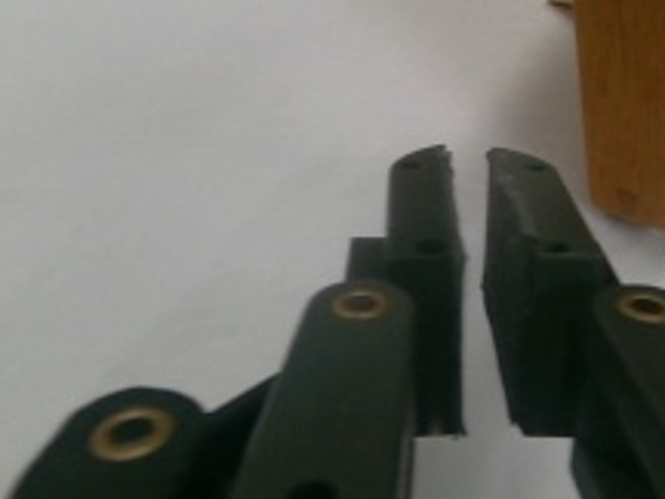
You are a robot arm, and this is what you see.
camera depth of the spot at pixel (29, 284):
14 centimeters
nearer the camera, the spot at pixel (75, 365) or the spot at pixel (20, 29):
The spot at pixel (75, 365)
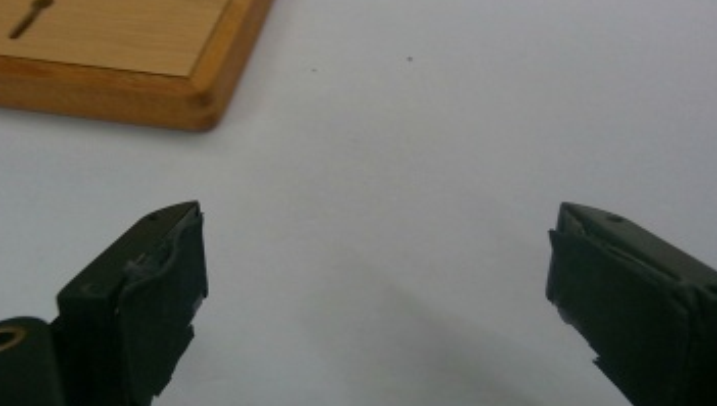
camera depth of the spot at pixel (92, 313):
6 centimeters
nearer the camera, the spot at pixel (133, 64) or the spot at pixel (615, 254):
The spot at pixel (615, 254)
